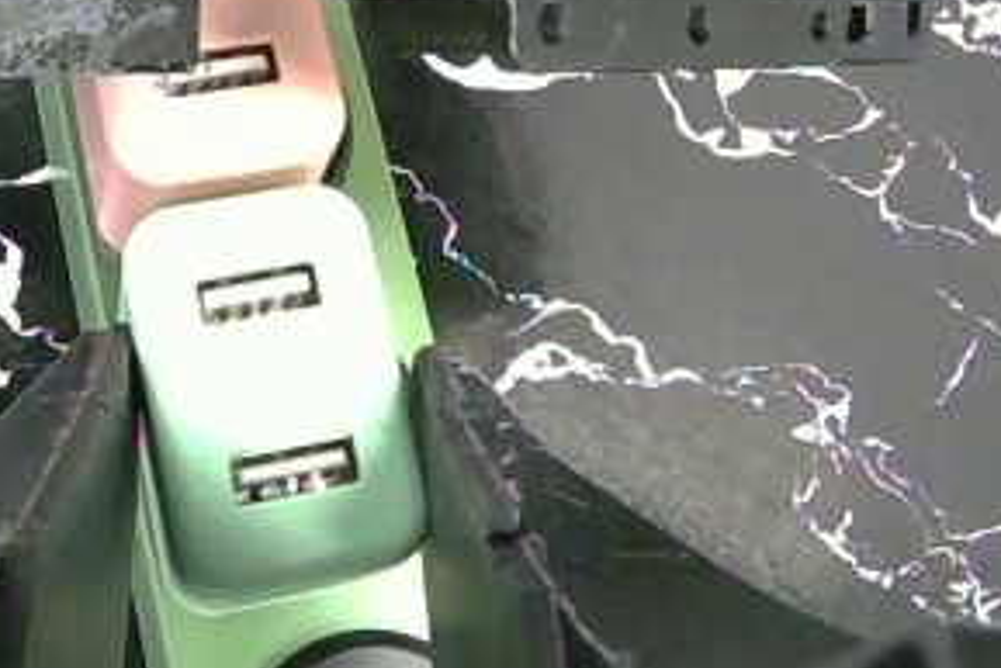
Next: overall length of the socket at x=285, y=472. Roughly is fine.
Roughly 0.04 metres

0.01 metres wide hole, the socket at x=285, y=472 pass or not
Nope

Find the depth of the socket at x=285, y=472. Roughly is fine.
Roughly 0.13 metres

